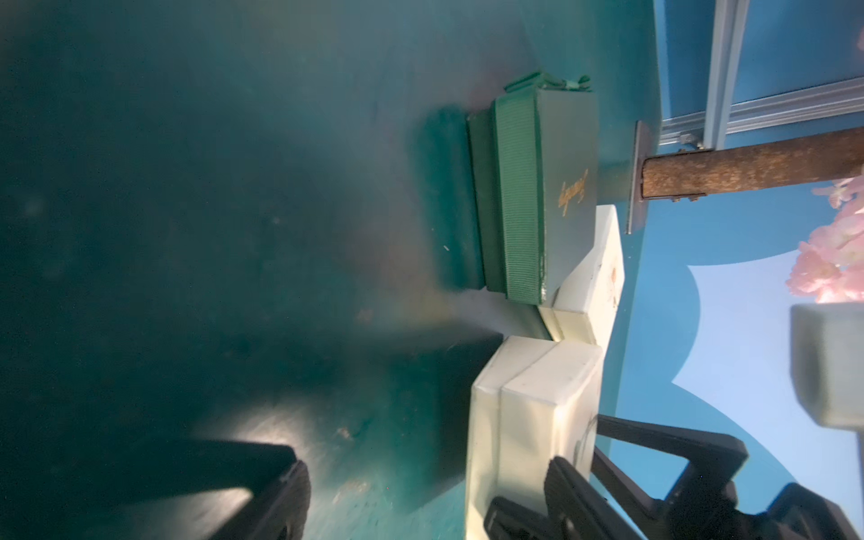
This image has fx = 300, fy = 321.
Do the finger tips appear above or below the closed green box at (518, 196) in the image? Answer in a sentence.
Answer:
In the image, the finger tips are below the closed green box at (518, 196).
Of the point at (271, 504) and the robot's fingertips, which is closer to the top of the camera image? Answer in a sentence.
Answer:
The robot's fingertips are nearer the top of the camera image than the point at (271, 504).
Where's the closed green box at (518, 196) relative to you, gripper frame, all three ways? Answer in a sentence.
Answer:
3.9 centimetres right, 6.2 centimetres up and 6.9 centimetres forward to get there.
